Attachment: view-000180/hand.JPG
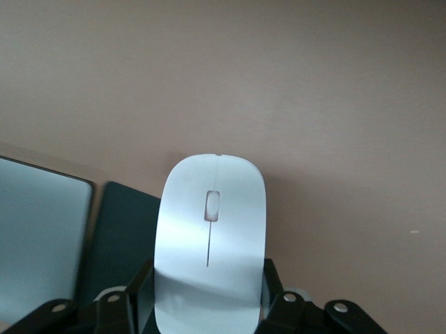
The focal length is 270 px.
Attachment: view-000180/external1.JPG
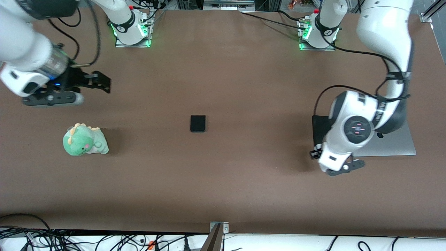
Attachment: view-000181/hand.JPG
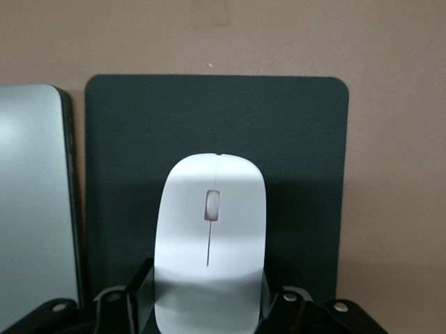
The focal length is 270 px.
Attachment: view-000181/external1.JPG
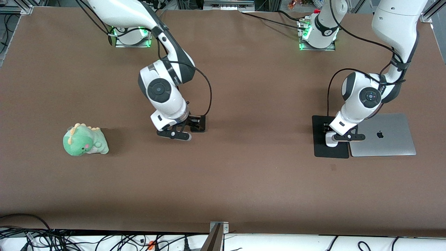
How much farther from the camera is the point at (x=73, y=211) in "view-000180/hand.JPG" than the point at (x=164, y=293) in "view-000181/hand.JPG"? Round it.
19 cm

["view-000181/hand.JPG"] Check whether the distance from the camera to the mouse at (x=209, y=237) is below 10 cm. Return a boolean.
False

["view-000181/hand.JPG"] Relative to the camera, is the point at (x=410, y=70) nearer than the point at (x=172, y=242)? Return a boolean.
False

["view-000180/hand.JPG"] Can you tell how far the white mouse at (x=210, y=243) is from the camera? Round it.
~14 cm

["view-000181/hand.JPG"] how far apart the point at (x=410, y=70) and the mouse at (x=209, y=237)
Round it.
~15 cm

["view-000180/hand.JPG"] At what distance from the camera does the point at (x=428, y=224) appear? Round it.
~28 cm

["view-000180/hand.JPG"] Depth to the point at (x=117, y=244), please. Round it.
~33 cm

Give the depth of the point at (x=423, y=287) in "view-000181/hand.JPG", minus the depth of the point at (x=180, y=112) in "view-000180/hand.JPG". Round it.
-14 cm

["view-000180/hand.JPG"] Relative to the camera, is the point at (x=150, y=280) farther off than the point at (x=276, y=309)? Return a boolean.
True

